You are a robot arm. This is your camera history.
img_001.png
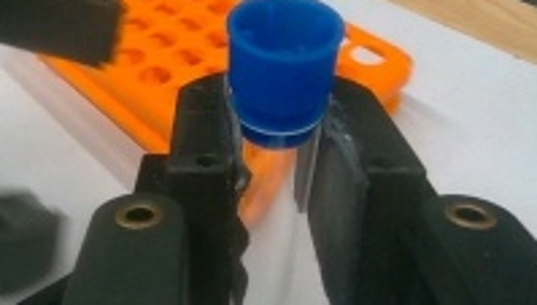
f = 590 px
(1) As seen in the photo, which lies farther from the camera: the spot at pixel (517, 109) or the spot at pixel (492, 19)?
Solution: I'd go with the spot at pixel (492, 19).
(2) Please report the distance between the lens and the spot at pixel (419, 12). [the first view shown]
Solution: The depth is 0.455 meters.
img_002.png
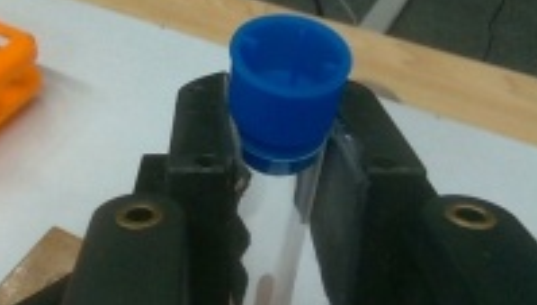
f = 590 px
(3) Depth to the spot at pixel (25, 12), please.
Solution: It's roughly 0.424 meters from the lens.
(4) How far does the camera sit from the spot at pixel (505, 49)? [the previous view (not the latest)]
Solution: The camera is 0.424 meters from the spot at pixel (505, 49).
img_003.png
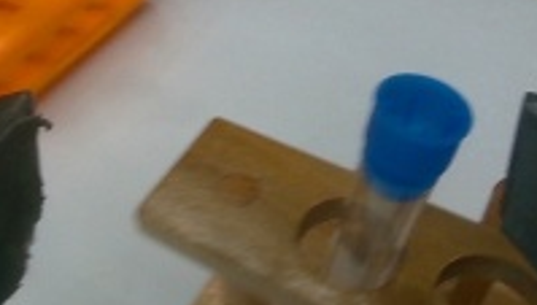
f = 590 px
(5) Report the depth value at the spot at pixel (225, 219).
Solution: It's 0.132 meters away.
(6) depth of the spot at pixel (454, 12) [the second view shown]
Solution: It's 1.617 meters away.
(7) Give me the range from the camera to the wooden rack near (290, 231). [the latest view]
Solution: Roughly 0.131 meters.
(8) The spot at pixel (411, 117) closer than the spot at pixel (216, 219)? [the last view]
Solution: yes
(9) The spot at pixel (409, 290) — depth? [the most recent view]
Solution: It's roughly 0.122 meters from the lens.
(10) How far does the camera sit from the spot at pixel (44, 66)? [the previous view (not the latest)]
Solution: The camera is 0.382 meters from the spot at pixel (44, 66).
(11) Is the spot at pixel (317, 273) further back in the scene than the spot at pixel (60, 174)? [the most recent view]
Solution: no
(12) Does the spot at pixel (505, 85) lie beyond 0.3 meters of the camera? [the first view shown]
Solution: yes
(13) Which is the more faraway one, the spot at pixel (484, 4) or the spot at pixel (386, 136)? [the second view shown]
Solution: That would be the spot at pixel (484, 4).
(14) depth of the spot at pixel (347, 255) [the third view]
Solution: 0.123 meters from the camera.
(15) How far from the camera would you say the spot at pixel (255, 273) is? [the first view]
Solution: About 0.095 meters.
